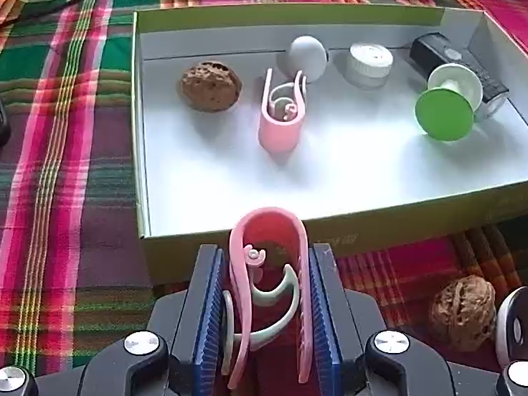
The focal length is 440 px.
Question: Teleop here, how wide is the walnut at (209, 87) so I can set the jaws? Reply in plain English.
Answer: The walnut at (209, 87) is roughly 0.030 m across.

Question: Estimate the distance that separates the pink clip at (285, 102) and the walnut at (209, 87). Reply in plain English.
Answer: The segment joining the pink clip at (285, 102) and the walnut at (209, 87) has a length of 0.039 m.

